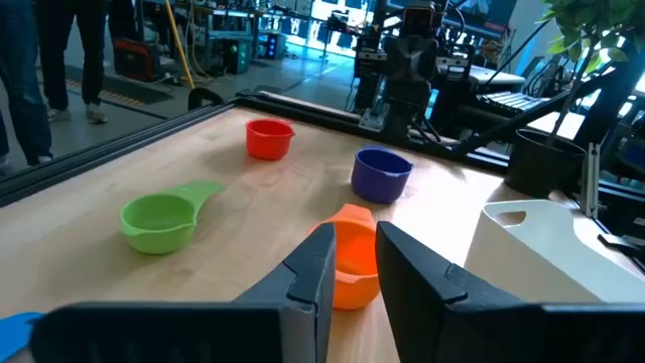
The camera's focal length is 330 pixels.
The estimated width of the dark blue cup seen at column 381, row 171 is 7.6 centimeters.
The nearer to the camera, of the orange cup seen at column 357, row 287 and the dark blue cup seen at column 381, row 171, is the orange cup.
